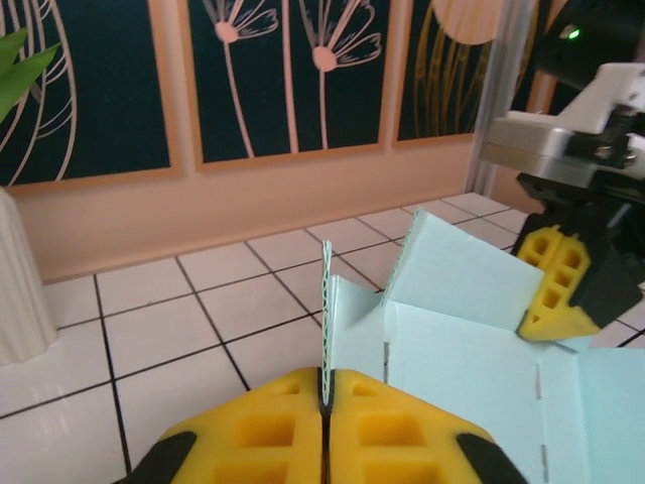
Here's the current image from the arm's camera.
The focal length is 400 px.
Q: From the camera's view, if the gripper moved a little rightward, would the space between it and the vase at (x=15, y=292) get smaller or larger?
A: larger
Q: If an object at the centre and the paper box at (x=464, y=353) were listed from left to right, would the paper box at (x=464, y=353) be listed before or after the centre object?
A: after
